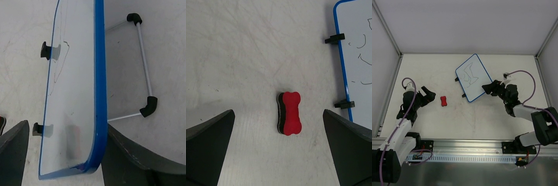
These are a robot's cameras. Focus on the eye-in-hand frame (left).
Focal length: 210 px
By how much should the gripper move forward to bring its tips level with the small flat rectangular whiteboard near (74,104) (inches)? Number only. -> 0.4
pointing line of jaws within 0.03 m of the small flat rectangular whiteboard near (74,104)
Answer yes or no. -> Yes
